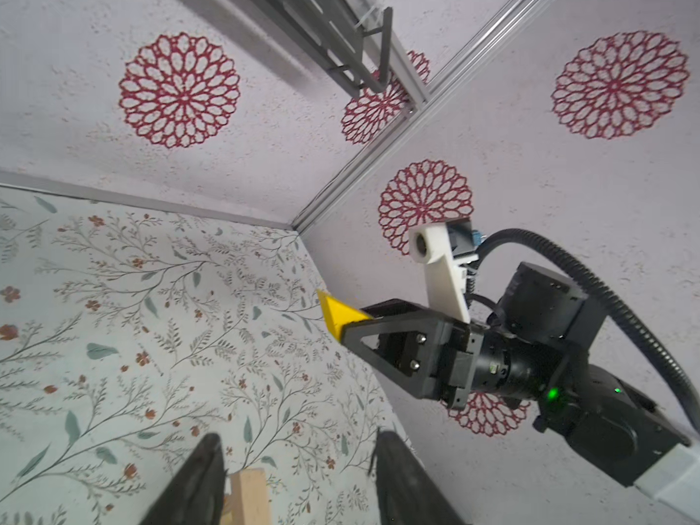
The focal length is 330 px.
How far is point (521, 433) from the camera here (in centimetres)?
68.8

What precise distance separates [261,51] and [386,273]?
1.709ft

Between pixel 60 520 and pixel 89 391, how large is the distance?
3.99 inches

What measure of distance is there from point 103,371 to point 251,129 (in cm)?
41.6

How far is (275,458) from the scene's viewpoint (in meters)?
0.432

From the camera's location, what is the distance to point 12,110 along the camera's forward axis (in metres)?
0.327

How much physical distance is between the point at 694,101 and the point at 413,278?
0.511 meters

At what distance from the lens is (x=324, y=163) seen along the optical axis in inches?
30.23

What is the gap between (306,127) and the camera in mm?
634

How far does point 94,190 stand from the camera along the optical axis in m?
0.447

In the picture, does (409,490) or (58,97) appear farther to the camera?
(58,97)

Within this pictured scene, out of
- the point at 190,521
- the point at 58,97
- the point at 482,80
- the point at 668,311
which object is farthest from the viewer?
the point at 482,80

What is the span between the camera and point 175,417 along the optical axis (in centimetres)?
35.4

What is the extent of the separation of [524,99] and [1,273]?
33.68 inches

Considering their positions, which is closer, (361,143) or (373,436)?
(373,436)

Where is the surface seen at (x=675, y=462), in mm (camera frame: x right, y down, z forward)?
(238, 139, 286)

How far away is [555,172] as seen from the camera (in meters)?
0.675

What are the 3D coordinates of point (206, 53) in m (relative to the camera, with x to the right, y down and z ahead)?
(-0.192, -0.261, 0.415)

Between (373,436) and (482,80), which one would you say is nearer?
(373,436)

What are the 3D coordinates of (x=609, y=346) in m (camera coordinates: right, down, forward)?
(0.434, 0.134, 0.635)

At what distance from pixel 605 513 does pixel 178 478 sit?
0.816 m

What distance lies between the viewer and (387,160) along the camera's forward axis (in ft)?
2.689

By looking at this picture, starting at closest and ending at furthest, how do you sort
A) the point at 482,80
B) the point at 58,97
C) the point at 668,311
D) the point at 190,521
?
1. the point at 190,521
2. the point at 58,97
3. the point at 668,311
4. the point at 482,80
